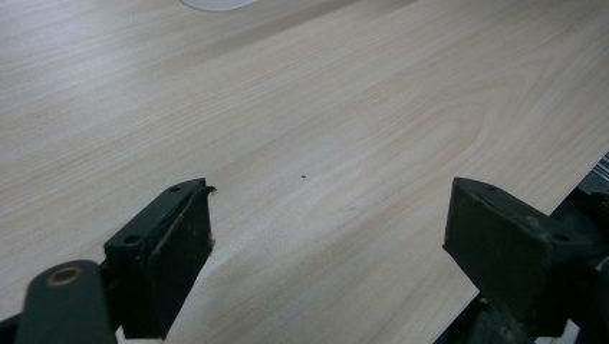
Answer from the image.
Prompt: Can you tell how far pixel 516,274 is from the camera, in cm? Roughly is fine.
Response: around 7 cm

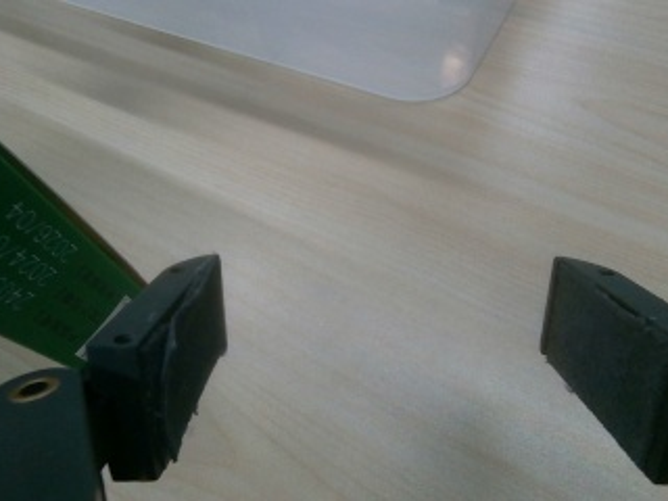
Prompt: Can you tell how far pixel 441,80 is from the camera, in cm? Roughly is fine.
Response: around 21 cm

